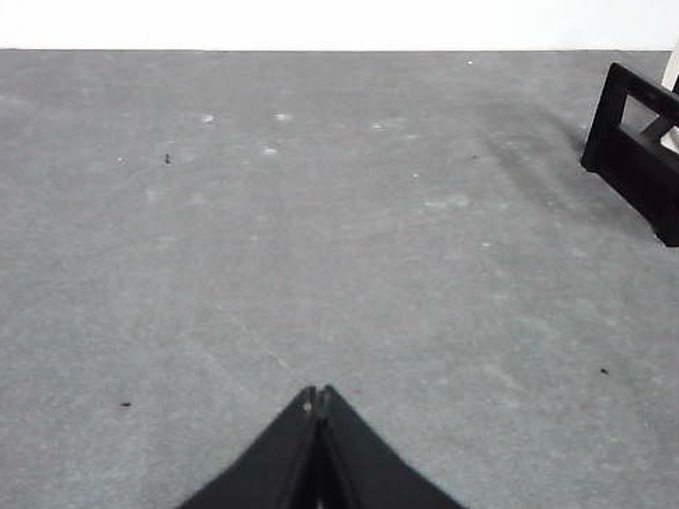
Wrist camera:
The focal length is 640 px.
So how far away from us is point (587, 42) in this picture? The camera is separated from point (587, 42) by 78.3 centimetres.
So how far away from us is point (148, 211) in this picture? The camera is separated from point (148, 211) by 40.9 centimetres.
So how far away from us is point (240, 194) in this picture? The camera is separated from point (240, 194) by 43.7 centimetres.
